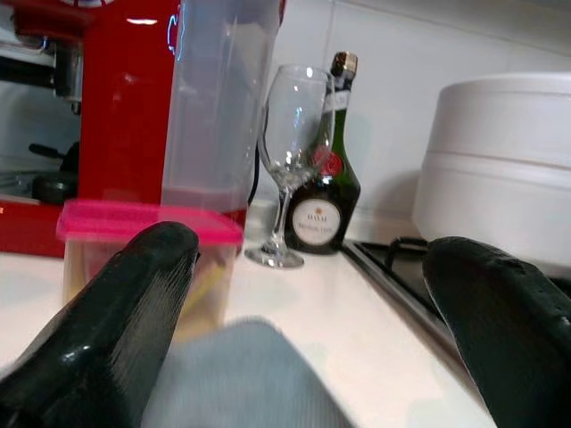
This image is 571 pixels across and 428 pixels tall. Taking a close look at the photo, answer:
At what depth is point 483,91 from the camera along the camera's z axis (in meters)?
0.336

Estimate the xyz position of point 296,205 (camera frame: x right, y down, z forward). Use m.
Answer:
(0.013, -0.003, 0.422)

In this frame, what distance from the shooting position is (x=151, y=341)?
0.071 m

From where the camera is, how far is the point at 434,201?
0.378 metres

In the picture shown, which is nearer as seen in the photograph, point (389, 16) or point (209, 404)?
point (209, 404)

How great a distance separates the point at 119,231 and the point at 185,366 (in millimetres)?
72

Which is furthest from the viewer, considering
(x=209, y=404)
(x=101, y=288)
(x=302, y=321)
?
(x=302, y=321)

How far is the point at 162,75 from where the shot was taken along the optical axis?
27.7 cm

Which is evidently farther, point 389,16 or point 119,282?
point 389,16

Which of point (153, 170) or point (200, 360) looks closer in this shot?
point (200, 360)

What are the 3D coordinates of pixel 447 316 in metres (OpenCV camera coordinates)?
(0.042, 0.028, 0.092)

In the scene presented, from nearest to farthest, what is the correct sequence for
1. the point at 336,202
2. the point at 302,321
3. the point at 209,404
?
1. the point at 209,404
2. the point at 302,321
3. the point at 336,202

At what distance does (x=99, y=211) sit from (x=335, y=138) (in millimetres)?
310

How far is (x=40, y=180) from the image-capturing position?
298 mm

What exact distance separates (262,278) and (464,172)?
0.219 m

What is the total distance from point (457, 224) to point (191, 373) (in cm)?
28.8

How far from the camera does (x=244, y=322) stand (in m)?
0.225

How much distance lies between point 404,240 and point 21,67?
1.421 feet

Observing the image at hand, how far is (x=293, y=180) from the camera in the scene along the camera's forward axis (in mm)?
392

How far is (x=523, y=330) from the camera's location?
65mm

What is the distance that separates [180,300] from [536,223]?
33.3 cm

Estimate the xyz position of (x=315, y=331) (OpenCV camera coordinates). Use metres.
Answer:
(0.020, 0.084, 0.244)

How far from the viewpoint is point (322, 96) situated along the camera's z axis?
0.393 m
